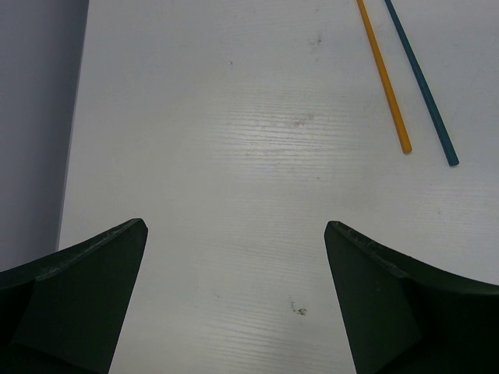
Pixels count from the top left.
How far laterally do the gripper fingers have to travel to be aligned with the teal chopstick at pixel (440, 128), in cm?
right: 18.4cm

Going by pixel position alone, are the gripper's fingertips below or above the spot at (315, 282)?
above

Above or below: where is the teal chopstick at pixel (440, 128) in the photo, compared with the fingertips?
above

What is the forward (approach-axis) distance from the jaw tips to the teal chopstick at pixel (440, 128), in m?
0.141m

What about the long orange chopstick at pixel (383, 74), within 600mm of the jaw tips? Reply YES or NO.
YES

